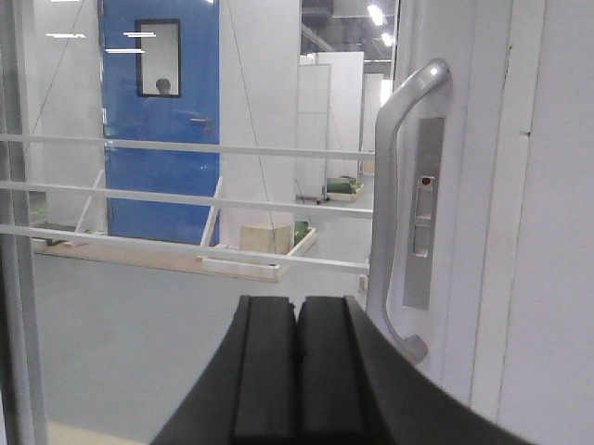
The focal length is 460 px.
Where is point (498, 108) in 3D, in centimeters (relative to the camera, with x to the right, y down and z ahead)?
(20.1, -9.5, 44.3)

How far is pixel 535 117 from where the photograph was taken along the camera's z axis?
1.438ft

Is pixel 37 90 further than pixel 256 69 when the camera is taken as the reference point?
Yes

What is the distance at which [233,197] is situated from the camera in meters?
0.593

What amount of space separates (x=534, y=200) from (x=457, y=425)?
437 mm

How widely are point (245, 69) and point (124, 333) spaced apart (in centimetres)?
40.4

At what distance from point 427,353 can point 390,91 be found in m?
0.291

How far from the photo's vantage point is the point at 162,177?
625 mm

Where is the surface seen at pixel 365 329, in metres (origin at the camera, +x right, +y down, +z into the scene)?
(0.016, 0.027, 0.101)

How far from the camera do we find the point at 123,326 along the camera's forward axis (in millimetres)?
652

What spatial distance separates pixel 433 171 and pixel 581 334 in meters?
0.219

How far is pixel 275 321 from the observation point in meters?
0.104

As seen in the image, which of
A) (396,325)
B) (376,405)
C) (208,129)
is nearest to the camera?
(376,405)

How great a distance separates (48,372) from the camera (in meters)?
0.719

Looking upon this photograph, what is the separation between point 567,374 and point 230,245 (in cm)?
40.0

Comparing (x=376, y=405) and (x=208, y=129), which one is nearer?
(x=376, y=405)

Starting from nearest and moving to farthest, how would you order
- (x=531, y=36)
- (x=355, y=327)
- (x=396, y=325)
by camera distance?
(x=355, y=327) → (x=531, y=36) → (x=396, y=325)

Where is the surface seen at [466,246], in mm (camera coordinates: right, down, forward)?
(179, 41, 466)

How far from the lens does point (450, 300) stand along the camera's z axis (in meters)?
0.479

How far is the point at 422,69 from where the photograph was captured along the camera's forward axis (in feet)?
1.444

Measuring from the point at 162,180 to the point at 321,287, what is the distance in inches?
10.45

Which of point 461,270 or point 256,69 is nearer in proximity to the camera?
point 461,270

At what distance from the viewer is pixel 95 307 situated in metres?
0.665
